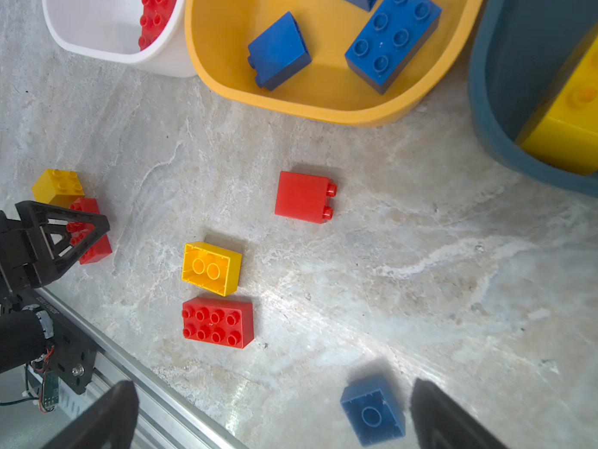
(1) Tell me which is farther from the gripper's fingertips, the yellow-orange container at (x=237, y=3) or the red lego at (x=217, y=320).
Solution: the yellow-orange container
(2) Which horizontal direction does the yellow-orange container at (x=237, y=3) take toward the blue lego at (x=404, y=21) in this image, right or left?
Solution: right
(3) Down or up: in the picture, where is the red lego at (x=217, y=320) compared with the blue lego at (x=404, y=21)?
Solution: down
